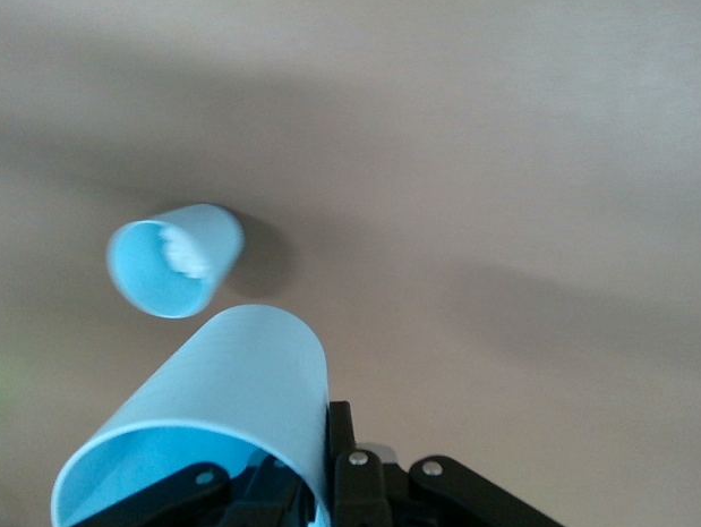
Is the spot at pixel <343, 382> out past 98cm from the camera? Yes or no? no
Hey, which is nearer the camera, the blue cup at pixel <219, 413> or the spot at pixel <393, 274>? The blue cup at pixel <219, 413> is nearer the lens.
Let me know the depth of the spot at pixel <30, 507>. Maybe 58.5cm.
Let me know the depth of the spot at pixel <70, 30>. Roughly 33.3cm.
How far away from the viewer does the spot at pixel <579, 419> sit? Roughly 39.7cm.
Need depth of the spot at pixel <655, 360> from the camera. The camera is 36.3cm from the spot at pixel <655, 360>.
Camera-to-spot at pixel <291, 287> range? Close to 39.4cm.
